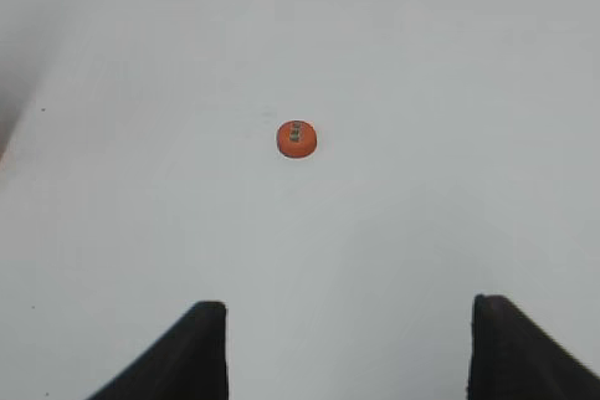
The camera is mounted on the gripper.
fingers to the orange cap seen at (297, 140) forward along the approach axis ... 301 mm
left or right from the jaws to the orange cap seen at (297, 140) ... Left
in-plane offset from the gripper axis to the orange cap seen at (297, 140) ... Left 31 mm / down 51 mm
